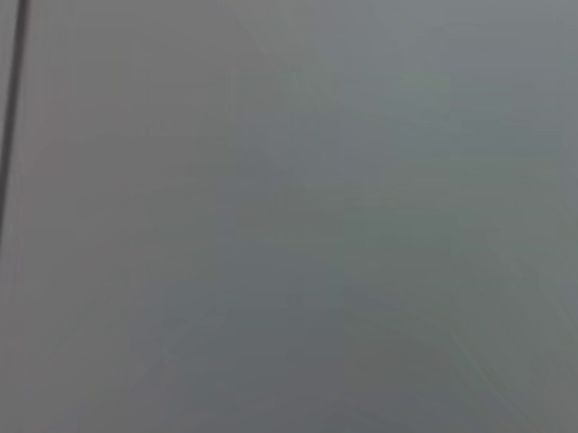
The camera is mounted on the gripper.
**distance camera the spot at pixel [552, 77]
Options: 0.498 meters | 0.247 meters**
0.498 meters

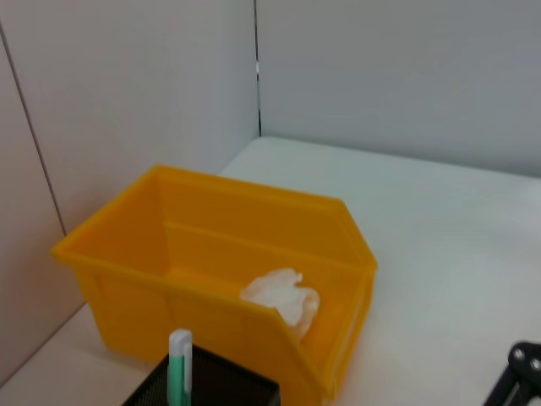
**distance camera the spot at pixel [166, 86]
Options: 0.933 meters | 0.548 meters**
0.548 meters

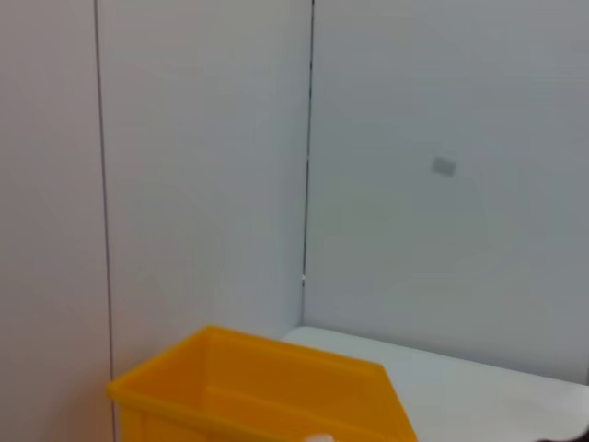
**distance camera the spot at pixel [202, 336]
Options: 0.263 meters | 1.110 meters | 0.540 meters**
0.540 meters

